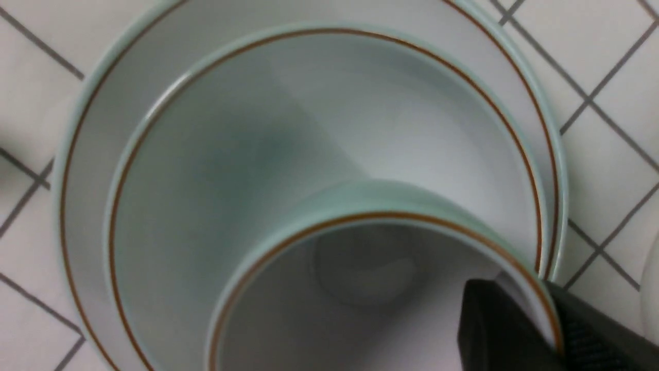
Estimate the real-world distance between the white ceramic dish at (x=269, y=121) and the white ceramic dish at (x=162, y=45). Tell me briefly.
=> About 0.04m, straight-line.
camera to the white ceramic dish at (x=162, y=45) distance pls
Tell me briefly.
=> Close to 0.16m.
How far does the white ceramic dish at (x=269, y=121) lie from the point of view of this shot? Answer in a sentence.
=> I'd estimate 0.17m.
